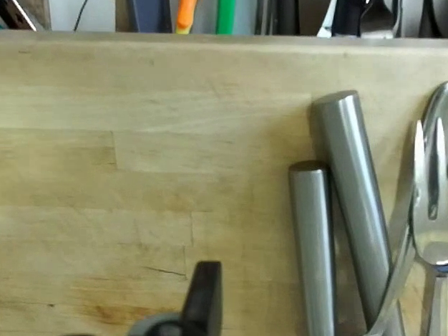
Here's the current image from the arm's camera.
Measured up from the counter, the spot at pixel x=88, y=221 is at 0 cm.
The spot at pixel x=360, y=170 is 2 cm above the counter.
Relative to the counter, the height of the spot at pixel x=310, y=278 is 2 cm.
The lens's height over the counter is 26 cm.
